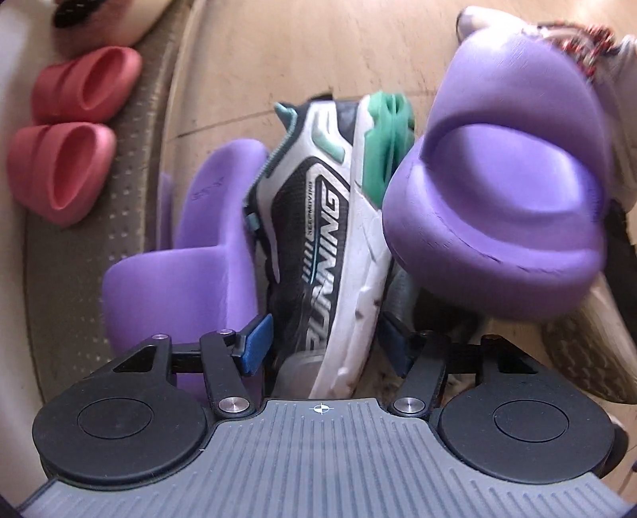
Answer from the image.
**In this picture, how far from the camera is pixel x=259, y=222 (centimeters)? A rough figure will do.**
17

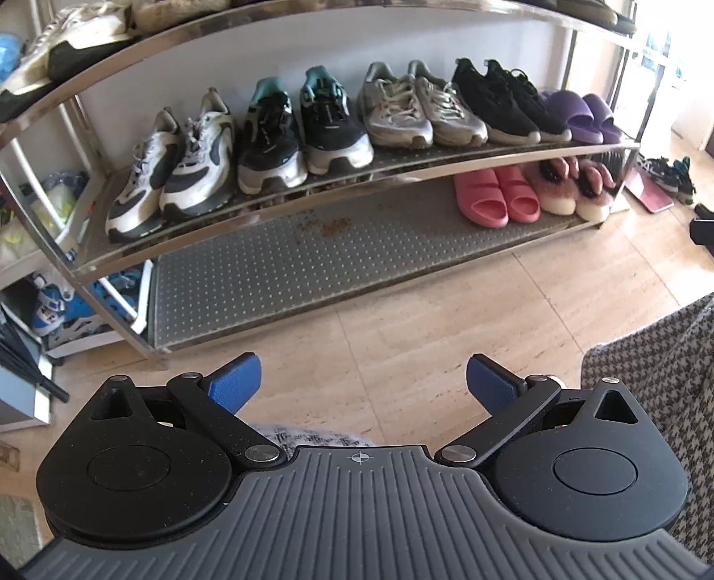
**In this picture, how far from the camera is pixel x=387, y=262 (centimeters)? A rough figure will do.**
71

